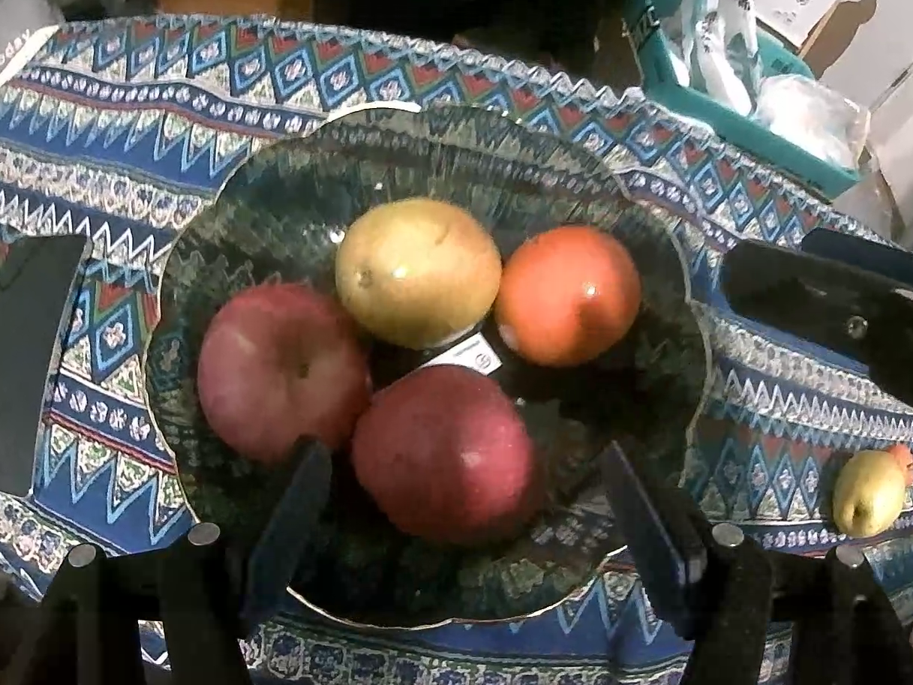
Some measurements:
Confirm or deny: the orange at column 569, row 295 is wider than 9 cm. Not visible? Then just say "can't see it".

No.

